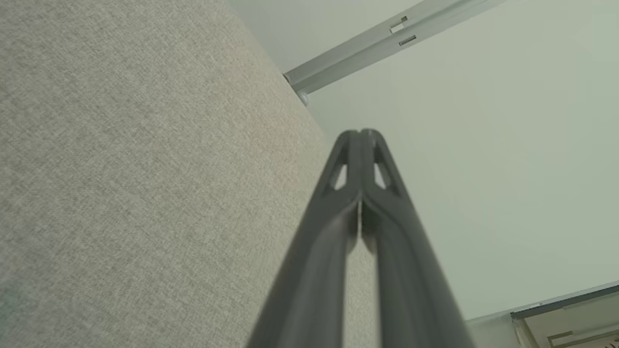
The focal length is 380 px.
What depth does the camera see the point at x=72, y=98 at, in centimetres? 18.6 centimetres.
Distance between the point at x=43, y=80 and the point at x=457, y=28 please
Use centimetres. 65.4 centimetres.
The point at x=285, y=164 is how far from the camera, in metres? 0.333 metres.
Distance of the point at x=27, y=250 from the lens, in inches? 6.1 inches.
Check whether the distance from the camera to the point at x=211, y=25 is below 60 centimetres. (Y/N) Y.
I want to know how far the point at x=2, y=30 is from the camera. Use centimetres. 16.7 centimetres.
